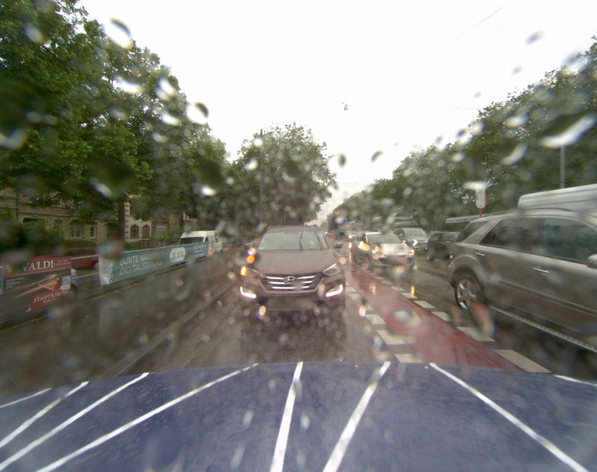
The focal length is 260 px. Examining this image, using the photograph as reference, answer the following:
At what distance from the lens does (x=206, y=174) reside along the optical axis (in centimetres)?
2963

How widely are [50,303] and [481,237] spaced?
25.2 ft

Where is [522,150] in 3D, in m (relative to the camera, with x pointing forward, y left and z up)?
(33.13, -29.08, 11.03)

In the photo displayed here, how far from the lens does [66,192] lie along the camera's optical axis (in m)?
9.32

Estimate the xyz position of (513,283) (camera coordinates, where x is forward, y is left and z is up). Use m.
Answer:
(3.50, -2.93, -0.65)

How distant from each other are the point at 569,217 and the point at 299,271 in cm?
633

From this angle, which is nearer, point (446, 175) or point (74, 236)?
point (74, 236)

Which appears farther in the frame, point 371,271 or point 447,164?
point 447,164

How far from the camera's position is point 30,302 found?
14.4 feet

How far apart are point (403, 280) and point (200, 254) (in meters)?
8.87

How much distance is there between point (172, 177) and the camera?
2062 centimetres

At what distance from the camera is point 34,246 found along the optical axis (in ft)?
62.9

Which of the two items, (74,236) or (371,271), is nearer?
(371,271)

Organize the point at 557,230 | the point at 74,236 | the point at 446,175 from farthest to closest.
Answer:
the point at 446,175
the point at 74,236
the point at 557,230

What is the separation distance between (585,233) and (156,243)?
44.2 m

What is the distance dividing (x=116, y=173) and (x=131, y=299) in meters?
6.77

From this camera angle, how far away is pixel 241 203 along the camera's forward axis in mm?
51213

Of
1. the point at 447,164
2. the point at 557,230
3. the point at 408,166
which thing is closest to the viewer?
the point at 557,230

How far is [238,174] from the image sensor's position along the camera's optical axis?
32.8 m

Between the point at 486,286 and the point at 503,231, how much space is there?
3.04 feet

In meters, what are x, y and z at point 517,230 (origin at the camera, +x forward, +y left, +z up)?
(3.64, -3.12, 0.08)

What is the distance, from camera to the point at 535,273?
10.4 feet

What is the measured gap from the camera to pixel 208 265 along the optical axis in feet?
37.7
